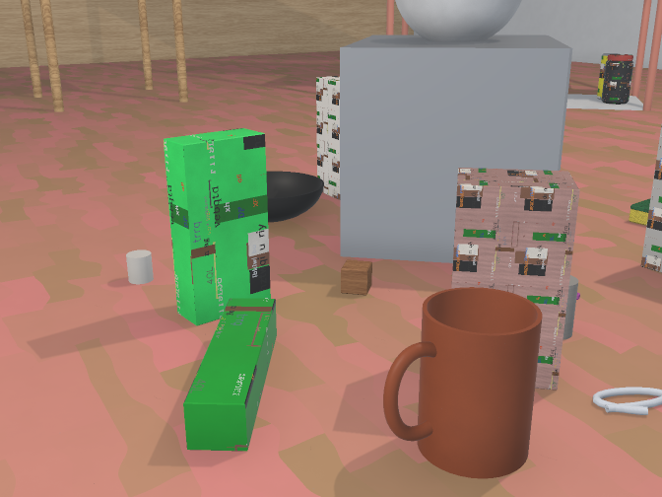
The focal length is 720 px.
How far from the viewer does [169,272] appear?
0.85m

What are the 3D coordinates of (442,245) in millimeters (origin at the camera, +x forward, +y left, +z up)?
(874, -136, 4)

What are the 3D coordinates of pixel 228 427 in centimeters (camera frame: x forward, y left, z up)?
(50.9, 7.4, -12.8)

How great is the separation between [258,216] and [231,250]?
0.148 feet

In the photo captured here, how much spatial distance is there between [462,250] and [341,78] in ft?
1.12

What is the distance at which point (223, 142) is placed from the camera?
0.68 metres

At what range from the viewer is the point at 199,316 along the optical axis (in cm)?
71.2

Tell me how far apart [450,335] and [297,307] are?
0.32 meters

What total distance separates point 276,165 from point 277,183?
0.27 meters

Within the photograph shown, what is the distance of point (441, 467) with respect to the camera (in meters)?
0.50

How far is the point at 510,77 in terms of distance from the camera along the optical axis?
31.33 inches

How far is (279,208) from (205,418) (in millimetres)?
518

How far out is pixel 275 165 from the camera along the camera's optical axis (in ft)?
4.58

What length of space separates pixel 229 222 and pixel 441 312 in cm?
26.8

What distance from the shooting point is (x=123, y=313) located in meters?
0.74

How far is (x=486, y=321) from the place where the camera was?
20.87 inches

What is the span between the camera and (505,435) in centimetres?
47.8

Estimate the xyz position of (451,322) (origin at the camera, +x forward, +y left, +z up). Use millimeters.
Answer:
(530, -89, -55)
